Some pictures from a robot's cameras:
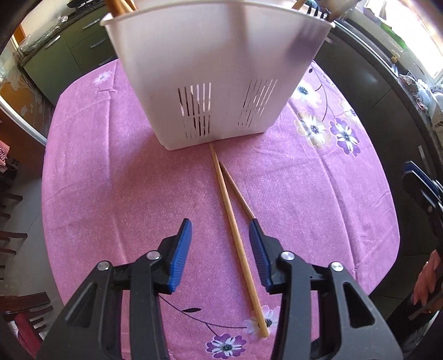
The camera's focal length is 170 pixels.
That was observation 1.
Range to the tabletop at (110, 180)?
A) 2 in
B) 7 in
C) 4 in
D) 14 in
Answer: B
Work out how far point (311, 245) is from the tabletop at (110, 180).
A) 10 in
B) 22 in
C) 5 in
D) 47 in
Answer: A
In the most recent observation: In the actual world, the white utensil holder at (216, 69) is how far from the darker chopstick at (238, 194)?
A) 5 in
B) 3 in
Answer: A
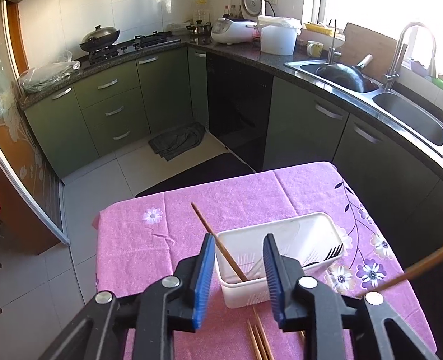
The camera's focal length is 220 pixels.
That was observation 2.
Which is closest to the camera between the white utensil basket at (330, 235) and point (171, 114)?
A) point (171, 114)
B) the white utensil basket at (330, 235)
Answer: B
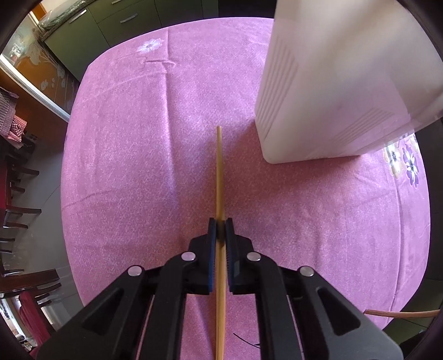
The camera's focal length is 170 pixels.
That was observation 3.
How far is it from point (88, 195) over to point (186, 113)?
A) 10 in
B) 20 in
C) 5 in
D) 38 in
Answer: C
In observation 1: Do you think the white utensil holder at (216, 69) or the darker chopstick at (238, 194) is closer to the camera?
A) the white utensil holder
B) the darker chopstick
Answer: A
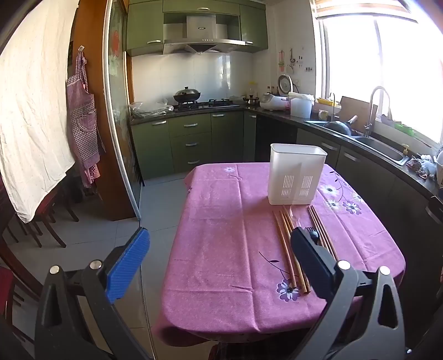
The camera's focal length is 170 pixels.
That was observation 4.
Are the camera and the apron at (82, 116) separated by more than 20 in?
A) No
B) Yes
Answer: B
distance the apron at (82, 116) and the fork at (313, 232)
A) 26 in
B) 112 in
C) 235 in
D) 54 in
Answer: D
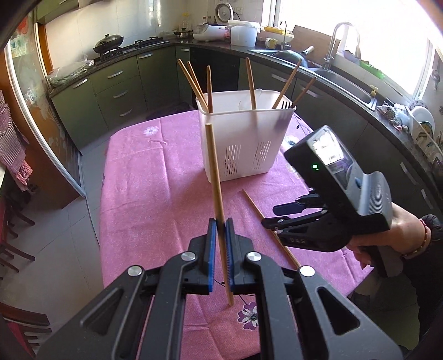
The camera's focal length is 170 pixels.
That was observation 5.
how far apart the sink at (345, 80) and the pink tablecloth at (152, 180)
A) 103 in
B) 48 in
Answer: B
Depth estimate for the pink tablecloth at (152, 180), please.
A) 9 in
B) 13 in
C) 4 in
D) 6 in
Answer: B
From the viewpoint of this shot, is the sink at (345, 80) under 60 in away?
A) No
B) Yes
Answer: B
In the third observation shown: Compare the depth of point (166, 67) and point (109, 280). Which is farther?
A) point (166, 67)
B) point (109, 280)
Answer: A
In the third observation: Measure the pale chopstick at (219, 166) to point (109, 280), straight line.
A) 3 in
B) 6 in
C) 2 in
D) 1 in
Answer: B
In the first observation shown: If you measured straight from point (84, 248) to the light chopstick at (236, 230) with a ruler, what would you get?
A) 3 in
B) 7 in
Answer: B
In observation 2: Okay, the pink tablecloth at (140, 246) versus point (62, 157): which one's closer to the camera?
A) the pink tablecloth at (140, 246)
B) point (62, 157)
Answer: A
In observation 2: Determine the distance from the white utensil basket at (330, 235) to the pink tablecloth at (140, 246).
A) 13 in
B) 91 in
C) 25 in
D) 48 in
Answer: A
